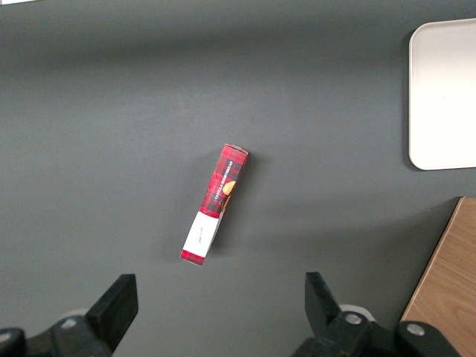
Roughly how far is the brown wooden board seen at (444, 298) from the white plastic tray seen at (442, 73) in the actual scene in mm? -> 404
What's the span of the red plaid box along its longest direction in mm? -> 217
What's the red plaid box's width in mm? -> 41
